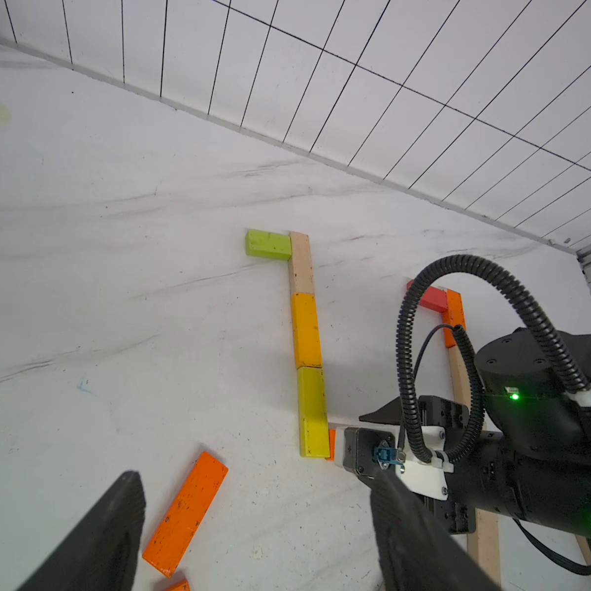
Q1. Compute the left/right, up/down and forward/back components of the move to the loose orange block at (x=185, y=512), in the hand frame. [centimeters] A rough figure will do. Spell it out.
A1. left: six centimetres, then down: twenty centimetres, then forward: twelve centimetres

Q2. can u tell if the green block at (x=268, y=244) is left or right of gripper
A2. right

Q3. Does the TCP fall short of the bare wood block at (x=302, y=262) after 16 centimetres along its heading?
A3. yes

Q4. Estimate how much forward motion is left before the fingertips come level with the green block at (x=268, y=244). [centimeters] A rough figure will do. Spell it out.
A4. thirty-five centimetres

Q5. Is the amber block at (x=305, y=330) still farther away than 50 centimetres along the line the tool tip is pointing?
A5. no

